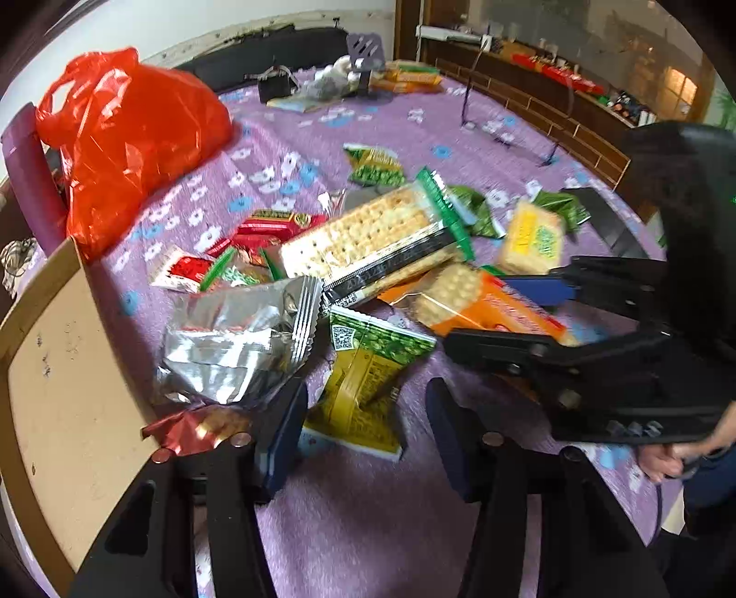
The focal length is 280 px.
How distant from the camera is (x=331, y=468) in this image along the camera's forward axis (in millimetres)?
120

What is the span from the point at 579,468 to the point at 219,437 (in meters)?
0.123

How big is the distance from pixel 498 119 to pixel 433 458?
0.457 metres

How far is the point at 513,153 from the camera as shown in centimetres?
28.4

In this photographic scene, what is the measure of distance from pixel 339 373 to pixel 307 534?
3.28 inches

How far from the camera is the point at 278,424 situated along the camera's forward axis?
0.272ft

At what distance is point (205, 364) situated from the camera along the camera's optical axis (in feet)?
0.395

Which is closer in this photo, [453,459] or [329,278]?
[453,459]

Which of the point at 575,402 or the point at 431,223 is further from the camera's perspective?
the point at 431,223

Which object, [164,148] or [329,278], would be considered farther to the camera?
[164,148]

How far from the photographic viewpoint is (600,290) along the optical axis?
0.389ft

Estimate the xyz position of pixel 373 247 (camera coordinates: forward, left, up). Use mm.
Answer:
(146, -3, 32)

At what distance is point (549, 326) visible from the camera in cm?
13.5

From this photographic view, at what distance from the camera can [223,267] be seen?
0.524ft

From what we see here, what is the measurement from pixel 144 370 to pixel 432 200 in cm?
21.0

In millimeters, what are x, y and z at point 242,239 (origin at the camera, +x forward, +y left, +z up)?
(171, 83, 47)

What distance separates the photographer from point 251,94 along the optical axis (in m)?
0.411

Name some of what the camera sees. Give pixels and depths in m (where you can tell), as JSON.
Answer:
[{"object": "phone stand", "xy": [366, 51]}, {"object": "yellow-green pea packet", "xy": [364, 387], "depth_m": 0.119}, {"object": "crumpled red wrapper", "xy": [193, 426], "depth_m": 0.089}]
